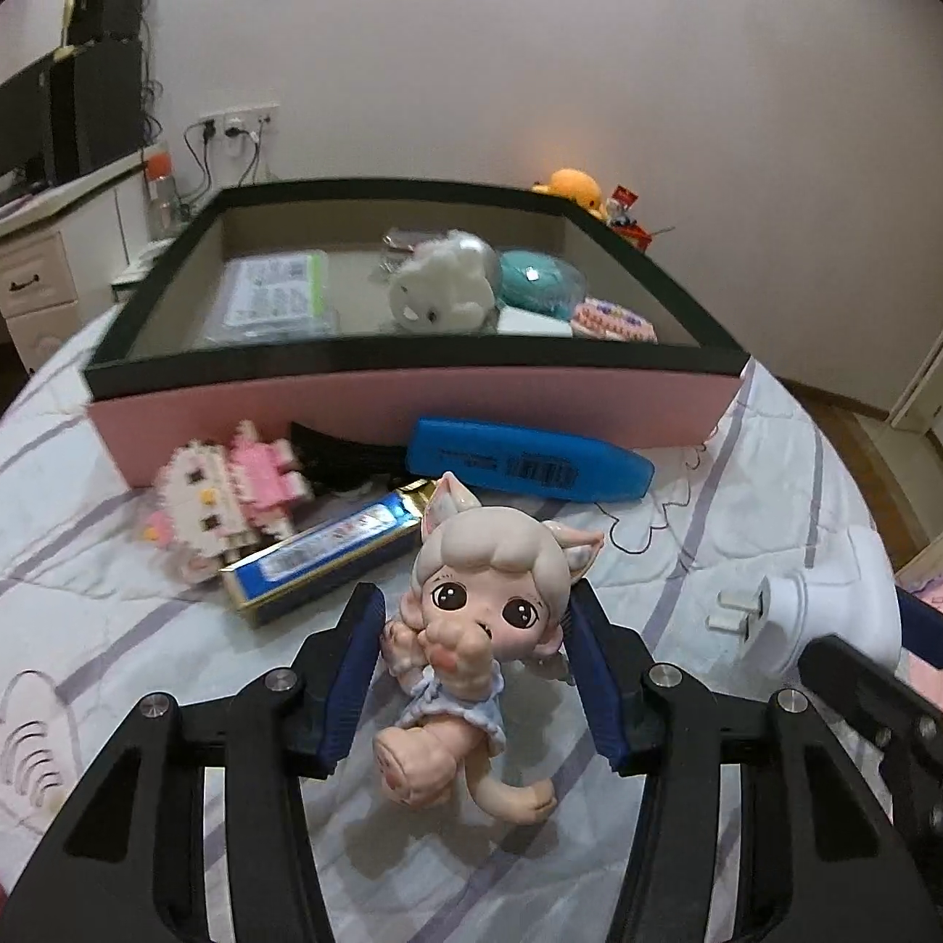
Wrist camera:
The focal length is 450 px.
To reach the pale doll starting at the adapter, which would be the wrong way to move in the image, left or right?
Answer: Right.
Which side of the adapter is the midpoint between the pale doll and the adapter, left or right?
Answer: Left.
